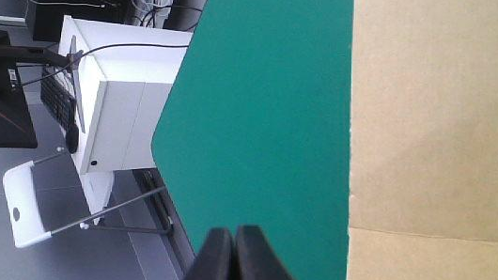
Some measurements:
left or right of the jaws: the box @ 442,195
right

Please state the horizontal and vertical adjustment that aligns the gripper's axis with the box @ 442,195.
right: 136 mm and down: 68 mm

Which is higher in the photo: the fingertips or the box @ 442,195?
the box @ 442,195

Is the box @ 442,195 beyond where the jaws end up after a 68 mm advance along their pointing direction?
yes

